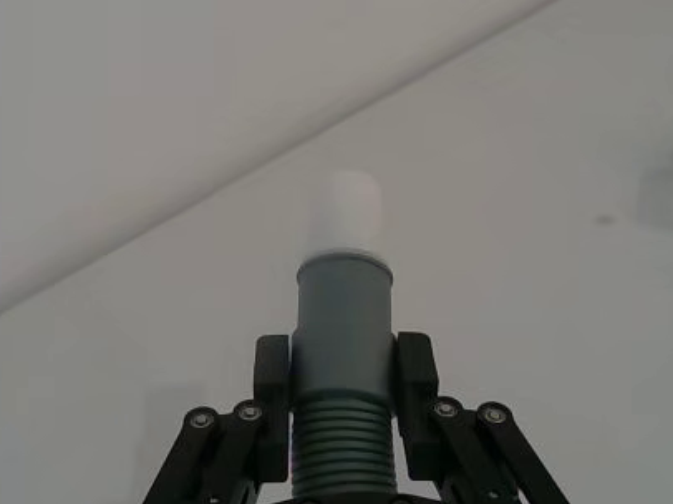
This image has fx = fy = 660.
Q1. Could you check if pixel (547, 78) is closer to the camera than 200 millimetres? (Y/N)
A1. N.

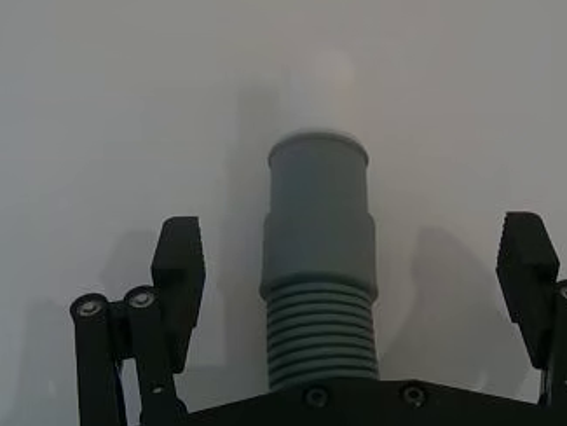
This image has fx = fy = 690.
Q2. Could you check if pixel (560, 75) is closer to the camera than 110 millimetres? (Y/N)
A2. N.

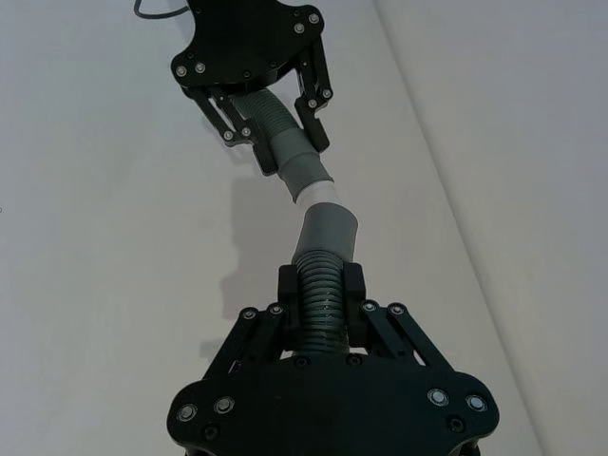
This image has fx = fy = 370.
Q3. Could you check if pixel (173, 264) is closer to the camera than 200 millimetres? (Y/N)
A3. N.

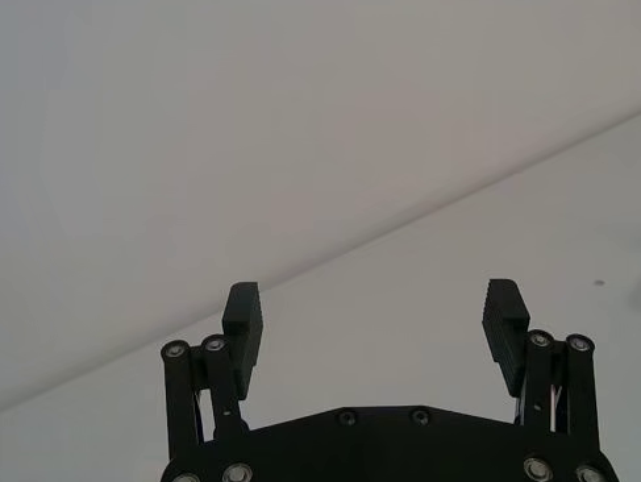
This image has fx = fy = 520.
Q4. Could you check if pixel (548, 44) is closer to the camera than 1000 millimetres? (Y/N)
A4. Y.

